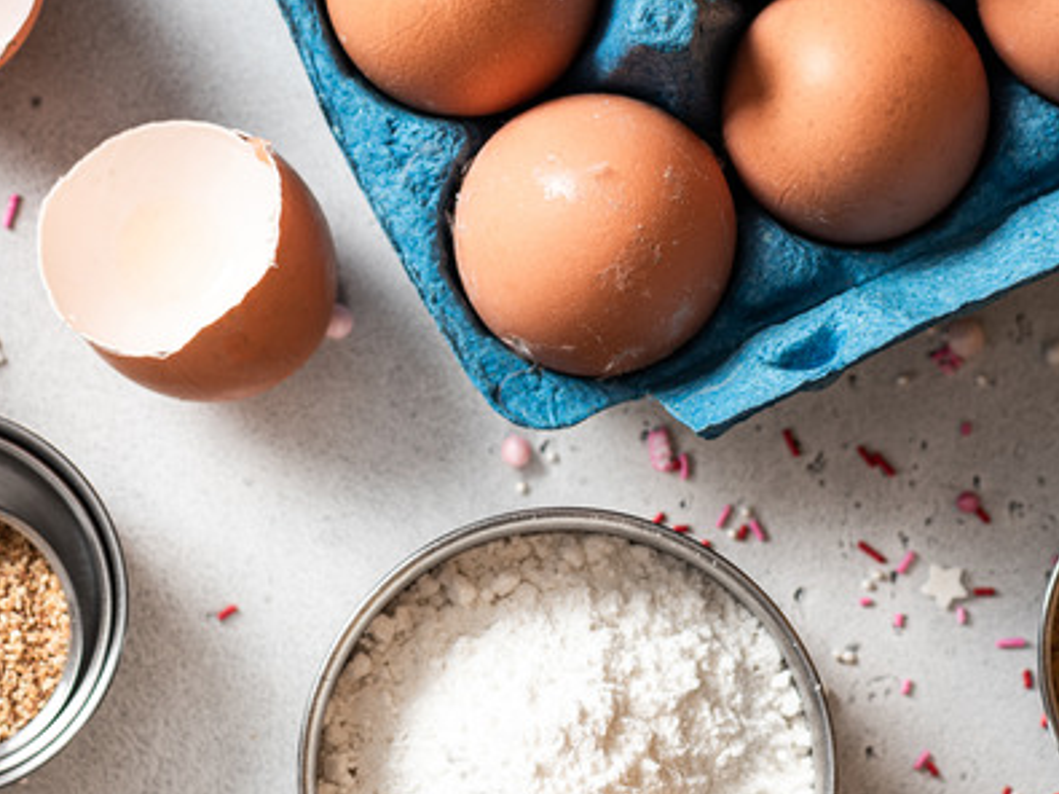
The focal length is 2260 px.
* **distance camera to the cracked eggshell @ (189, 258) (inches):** 15.1
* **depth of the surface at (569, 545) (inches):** 14.9
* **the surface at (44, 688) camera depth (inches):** 15.1
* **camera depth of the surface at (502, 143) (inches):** 13.6
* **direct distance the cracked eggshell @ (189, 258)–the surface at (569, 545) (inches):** 3.2
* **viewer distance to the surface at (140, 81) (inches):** 15.6
